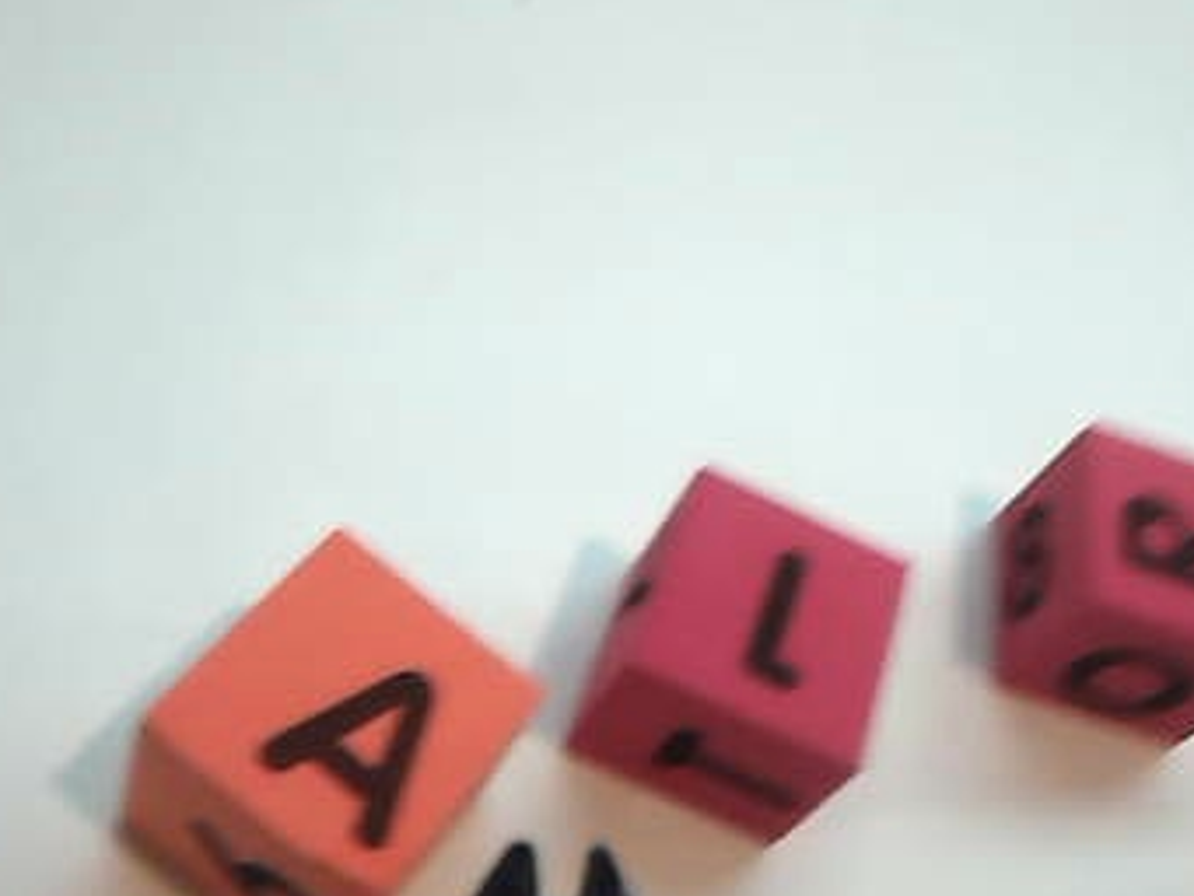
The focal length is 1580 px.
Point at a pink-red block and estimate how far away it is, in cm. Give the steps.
Pixel: (1143, 617)
Endpoints: (1099, 715), (1189, 461)
Size in pixels = √((1189 - 1099)² + (715 - 461)²) = 269 px
Actual size ≈ 6.5 cm
Distance = focal length · actual size / size in pixels = 1580 · 6.5 / 269 = 38.2 cm
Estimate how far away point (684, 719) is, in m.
0.314
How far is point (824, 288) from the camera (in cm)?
44.8
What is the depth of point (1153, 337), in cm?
47.9
